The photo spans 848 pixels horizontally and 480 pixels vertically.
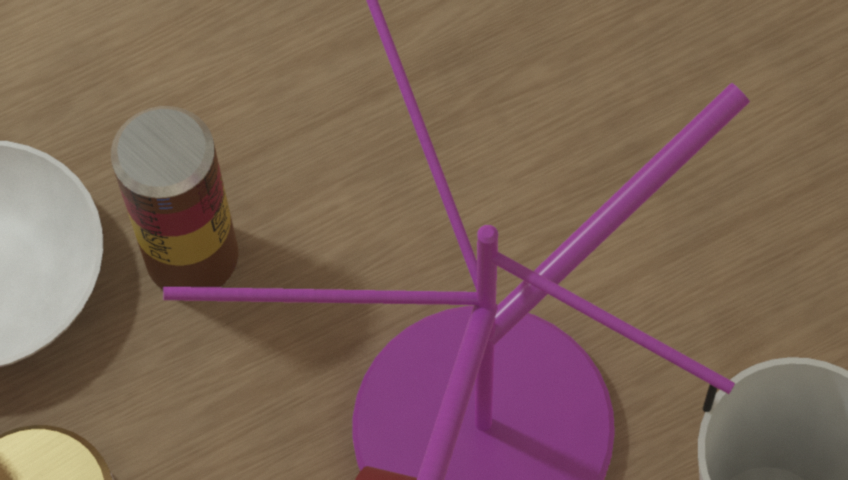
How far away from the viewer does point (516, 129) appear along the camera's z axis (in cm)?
120.6

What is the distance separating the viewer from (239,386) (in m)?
1.139

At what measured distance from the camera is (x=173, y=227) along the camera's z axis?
1076 mm

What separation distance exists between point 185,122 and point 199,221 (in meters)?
0.056

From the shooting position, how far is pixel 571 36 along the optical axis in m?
1.232

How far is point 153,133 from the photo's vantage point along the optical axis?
3.465ft

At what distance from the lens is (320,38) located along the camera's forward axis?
1.235 meters

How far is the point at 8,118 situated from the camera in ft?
3.986

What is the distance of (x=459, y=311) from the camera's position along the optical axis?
3.744 feet

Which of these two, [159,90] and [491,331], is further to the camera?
[159,90]

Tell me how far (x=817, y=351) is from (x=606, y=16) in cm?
24.3

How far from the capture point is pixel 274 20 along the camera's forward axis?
1.241 metres

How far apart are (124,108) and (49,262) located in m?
0.108

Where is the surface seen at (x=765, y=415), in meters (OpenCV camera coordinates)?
(0.160, 0.082, 0.968)

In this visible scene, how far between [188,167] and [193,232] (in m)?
0.052

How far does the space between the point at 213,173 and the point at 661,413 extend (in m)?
0.279

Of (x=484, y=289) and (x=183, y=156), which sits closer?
(x=484, y=289)

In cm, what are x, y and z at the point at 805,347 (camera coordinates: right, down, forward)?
(21.1, 6.0, 114.3)

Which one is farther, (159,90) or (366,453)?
(159,90)

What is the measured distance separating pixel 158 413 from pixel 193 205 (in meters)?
0.136

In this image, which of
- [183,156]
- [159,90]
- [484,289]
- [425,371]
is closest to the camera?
[484,289]

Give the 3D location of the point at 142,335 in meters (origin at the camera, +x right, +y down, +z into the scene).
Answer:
(-0.157, 0.053, 1.154)

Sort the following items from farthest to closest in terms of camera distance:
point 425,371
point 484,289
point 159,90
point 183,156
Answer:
point 159,90 → point 425,371 → point 183,156 → point 484,289
